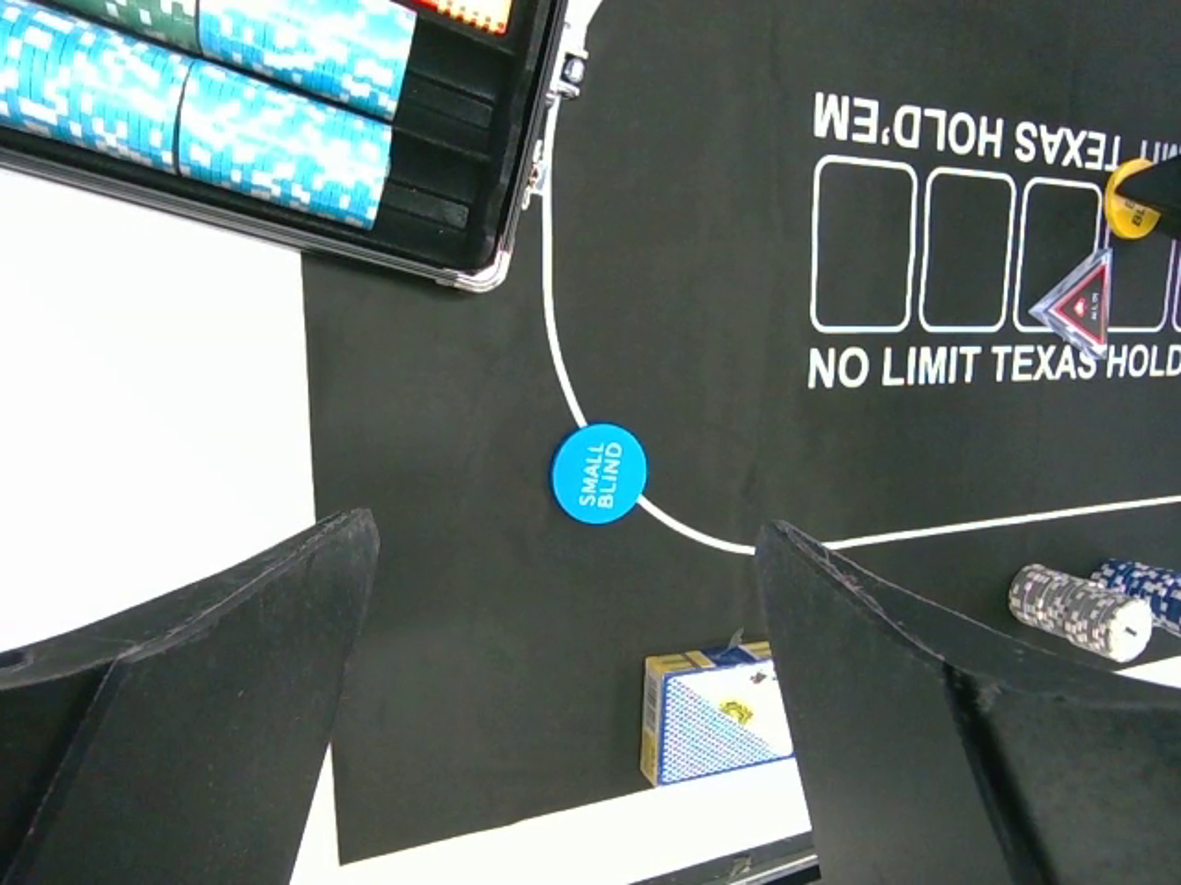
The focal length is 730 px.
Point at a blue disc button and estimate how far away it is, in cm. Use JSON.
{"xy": [600, 465], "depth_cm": 36.0}
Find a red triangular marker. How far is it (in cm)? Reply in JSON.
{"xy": [1076, 308], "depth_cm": 47.2}
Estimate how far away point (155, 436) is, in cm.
29.0
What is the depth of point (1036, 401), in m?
0.471
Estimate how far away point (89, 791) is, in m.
0.066
